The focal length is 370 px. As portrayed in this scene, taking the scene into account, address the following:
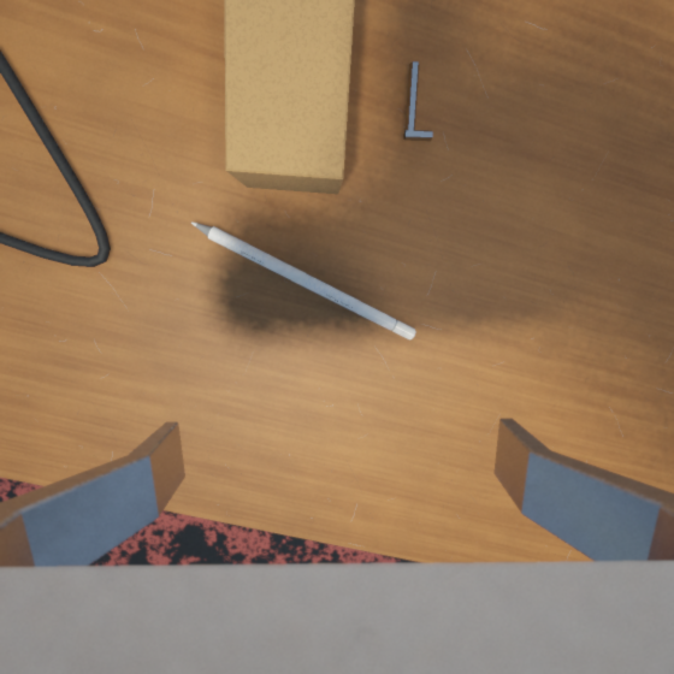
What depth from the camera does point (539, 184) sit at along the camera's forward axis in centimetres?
20.3

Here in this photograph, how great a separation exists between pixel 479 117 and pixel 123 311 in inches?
8.73

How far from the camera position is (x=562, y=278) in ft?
0.71

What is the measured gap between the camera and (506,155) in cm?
19.9

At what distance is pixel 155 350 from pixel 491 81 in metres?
0.23

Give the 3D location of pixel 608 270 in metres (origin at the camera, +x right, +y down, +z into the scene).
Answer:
(0.159, -0.039, 0.217)

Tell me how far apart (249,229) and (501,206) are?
0.14 m

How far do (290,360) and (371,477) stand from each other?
0.10m

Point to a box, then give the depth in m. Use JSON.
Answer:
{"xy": [287, 93], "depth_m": 0.146}

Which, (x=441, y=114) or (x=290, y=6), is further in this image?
(x=441, y=114)

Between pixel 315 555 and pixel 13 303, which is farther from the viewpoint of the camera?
pixel 315 555

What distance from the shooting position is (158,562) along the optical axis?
970 mm

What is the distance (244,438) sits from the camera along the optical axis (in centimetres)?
23.3

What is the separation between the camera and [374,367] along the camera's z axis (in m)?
0.23

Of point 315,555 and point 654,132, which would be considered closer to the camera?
point 654,132

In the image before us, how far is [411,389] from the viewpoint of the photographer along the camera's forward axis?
0.753 feet

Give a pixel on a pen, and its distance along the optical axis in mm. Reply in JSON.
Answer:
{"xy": [306, 281], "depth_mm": 204}

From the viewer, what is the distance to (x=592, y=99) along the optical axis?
194mm

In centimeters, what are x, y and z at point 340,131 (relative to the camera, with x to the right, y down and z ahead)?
(0.1, -8.3, 15.0)

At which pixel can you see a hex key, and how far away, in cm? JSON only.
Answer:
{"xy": [412, 107], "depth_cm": 18.8}
